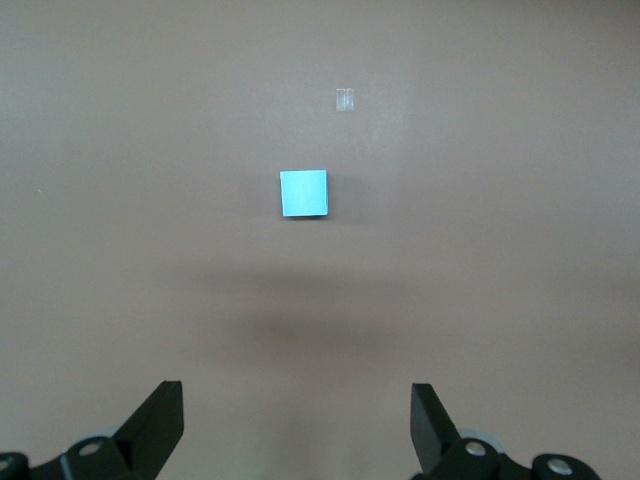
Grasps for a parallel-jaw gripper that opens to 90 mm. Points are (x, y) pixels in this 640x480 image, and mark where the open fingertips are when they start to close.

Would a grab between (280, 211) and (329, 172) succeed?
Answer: Yes

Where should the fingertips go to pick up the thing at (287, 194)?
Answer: [[277, 193], [334, 192]]

